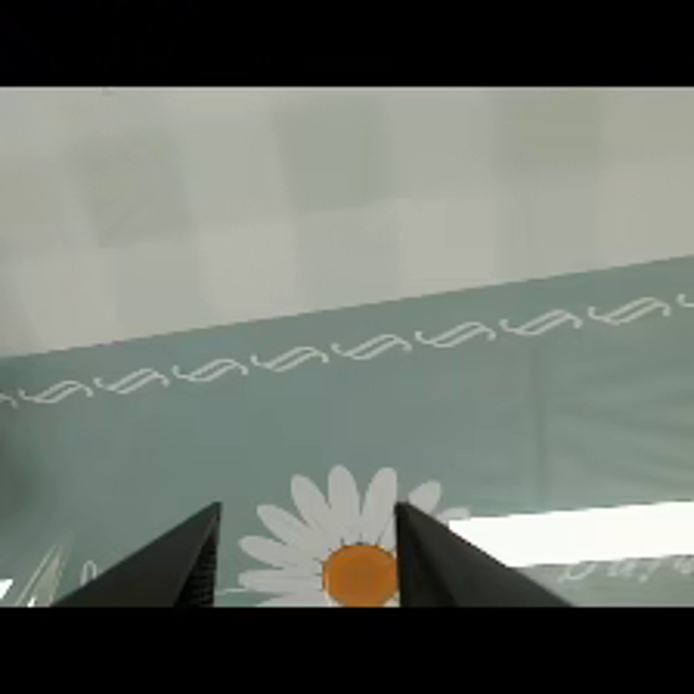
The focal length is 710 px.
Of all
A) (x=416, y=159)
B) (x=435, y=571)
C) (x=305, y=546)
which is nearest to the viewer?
(x=435, y=571)

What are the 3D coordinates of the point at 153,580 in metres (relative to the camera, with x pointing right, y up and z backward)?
(-0.029, -0.039, -0.142)

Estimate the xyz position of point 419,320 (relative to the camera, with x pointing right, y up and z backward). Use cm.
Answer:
(5.1, 2.8, -30.4)

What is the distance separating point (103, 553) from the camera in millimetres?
347

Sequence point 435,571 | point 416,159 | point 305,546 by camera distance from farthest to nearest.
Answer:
point 305,546 → point 416,159 → point 435,571

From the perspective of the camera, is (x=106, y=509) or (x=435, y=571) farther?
(x=106, y=509)

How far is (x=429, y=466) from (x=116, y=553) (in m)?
0.157

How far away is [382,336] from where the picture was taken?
0.309m

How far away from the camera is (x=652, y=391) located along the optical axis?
30.2cm

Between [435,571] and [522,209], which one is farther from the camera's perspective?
[522,209]

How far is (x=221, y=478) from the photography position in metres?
0.338

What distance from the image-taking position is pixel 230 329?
0.316m

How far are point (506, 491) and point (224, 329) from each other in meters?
0.147

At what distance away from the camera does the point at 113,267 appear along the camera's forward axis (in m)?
0.309

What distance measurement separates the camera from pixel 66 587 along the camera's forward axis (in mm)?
358

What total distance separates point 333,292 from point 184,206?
0.072m

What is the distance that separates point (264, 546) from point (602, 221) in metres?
0.210

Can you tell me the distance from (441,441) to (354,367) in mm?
52

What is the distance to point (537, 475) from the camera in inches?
12.56

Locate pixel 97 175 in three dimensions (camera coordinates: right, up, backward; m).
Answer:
(-0.084, 0.088, -0.295)

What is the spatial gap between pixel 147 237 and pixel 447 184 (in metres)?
0.127

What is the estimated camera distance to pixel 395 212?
289 millimetres
